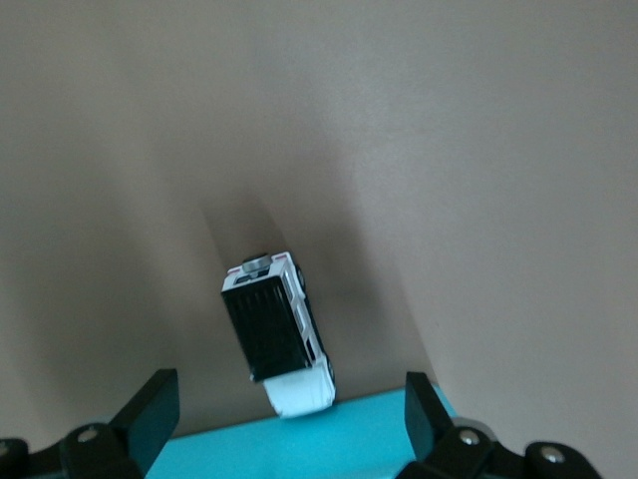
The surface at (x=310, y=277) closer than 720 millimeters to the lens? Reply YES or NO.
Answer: YES.
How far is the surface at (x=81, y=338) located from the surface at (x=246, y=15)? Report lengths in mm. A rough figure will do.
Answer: 287 millimeters.
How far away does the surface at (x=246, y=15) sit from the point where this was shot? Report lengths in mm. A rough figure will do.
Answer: 269 millimeters.
